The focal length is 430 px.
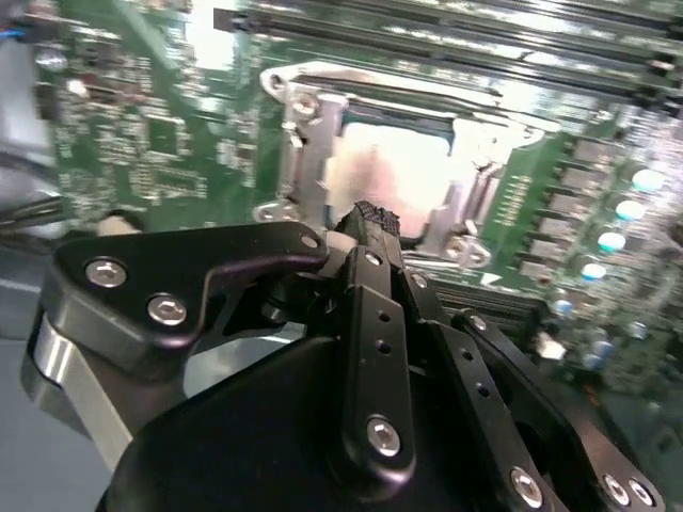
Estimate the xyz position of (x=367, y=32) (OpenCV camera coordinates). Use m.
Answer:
(0.010, -0.075, 0.142)

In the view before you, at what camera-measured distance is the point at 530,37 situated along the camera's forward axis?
0.450ft

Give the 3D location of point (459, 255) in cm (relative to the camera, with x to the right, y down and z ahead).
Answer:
(5.0, 0.1, 17.8)

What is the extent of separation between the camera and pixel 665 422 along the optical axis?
0.189 metres

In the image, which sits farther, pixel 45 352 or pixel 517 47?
pixel 517 47

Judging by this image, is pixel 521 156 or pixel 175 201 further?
pixel 175 201

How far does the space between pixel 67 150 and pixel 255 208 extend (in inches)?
3.32

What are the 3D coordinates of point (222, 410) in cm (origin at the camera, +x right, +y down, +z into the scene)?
(-1.7, 2.3, 6.3)

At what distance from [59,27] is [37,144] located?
66 mm

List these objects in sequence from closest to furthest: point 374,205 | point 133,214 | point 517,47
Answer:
point 517,47
point 374,205
point 133,214

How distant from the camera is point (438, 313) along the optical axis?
11.4cm

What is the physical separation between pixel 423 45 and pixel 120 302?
4.95 inches

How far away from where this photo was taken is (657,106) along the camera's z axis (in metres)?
0.136

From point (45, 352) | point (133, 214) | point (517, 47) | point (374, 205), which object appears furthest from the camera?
point (133, 214)

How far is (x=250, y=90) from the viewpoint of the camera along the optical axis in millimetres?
158

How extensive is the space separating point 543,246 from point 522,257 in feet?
0.035

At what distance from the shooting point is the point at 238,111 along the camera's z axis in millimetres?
163

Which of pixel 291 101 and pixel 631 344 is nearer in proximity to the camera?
pixel 291 101

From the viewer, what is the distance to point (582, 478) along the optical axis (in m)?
0.080

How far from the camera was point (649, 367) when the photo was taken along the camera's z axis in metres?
0.205

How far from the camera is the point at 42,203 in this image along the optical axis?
208mm

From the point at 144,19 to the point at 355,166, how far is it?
0.302 feet

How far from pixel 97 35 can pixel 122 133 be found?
0.119 feet
